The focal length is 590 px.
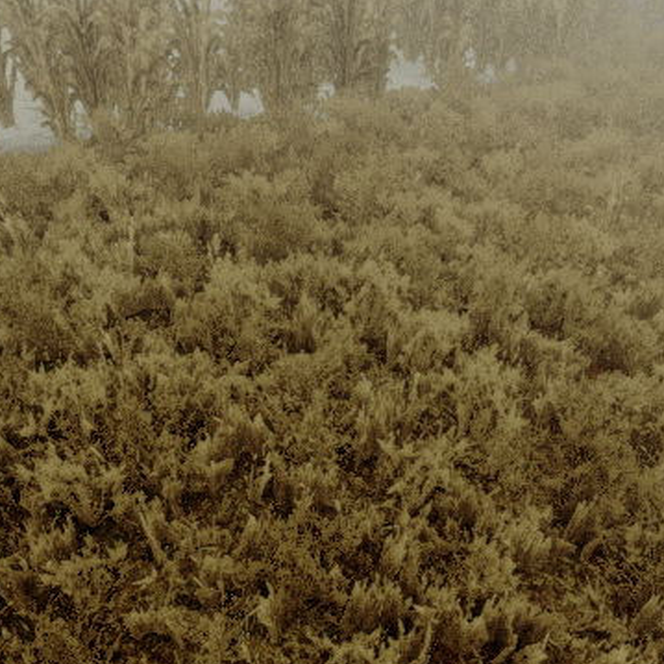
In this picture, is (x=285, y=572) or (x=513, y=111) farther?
(x=513, y=111)

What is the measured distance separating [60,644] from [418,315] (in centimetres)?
300

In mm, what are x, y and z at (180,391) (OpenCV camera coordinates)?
(-1033, 405, 3967)

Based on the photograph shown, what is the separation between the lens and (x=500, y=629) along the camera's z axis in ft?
9.42

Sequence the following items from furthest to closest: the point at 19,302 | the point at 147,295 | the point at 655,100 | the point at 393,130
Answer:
1. the point at 655,100
2. the point at 393,130
3. the point at 147,295
4. the point at 19,302

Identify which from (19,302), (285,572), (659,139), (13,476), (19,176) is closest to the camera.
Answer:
(285,572)

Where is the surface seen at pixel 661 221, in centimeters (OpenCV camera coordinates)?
(337, -113, 622)

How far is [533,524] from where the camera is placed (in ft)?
9.95

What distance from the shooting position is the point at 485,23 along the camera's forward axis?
39.5 feet

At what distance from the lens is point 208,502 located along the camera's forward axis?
137 inches

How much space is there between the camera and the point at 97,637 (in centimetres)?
255

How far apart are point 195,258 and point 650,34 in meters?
14.0

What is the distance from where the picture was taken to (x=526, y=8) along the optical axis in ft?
38.1

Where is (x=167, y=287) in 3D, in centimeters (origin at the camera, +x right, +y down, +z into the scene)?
(-135, -36, 482)

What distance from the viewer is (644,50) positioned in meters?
12.3

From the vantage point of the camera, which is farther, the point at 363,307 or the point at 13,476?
the point at 363,307

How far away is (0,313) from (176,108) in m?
4.40

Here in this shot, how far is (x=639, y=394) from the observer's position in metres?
4.02

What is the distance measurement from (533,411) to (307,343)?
1.76 meters

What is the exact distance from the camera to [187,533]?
3.09 m

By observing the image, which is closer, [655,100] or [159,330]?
[159,330]

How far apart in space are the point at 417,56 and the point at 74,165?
369 inches

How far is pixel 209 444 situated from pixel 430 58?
10.9 metres
